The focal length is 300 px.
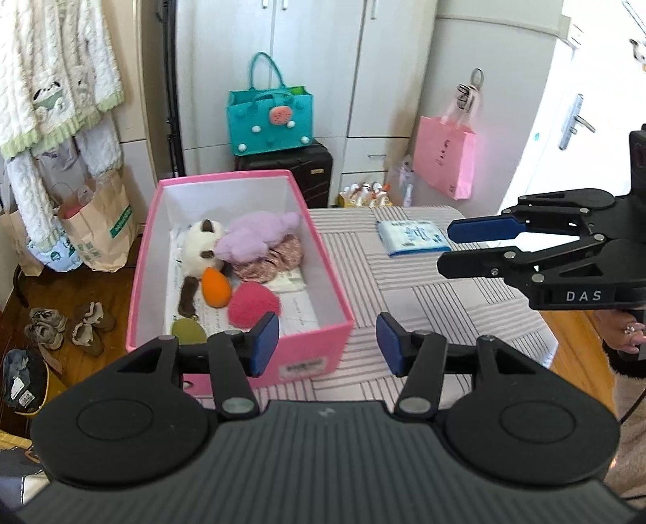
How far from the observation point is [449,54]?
1.012m

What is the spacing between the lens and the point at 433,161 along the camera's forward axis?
113.7 centimetres

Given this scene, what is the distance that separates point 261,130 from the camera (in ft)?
3.132

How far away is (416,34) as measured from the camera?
3.338 ft

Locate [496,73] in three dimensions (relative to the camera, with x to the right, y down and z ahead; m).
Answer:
(0.598, -0.615, 0.797)

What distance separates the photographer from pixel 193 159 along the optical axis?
1.103 metres

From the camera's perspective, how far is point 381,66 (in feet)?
3.587

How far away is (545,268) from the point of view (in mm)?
124

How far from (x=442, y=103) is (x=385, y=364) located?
1.179 meters

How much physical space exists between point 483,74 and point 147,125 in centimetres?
134.8

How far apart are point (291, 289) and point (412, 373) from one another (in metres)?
0.338

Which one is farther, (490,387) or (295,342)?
(295,342)

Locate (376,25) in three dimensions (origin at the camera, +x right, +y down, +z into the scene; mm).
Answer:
(207, -898, 956)

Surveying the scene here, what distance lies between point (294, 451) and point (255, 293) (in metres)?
0.322

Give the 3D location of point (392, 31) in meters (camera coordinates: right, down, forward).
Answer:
(0.278, -0.900, 0.990)

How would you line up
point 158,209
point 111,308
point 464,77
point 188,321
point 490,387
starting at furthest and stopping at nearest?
1. point 111,308
2. point 464,77
3. point 158,209
4. point 188,321
5. point 490,387

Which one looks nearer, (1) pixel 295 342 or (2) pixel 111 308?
(1) pixel 295 342

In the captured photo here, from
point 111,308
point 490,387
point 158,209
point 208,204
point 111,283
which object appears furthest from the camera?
point 111,283

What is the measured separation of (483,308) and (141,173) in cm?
137.4

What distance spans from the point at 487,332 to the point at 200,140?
44.82 inches

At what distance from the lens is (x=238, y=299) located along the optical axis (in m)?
0.350

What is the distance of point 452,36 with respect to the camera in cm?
96.0

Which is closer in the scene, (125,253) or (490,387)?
(490,387)
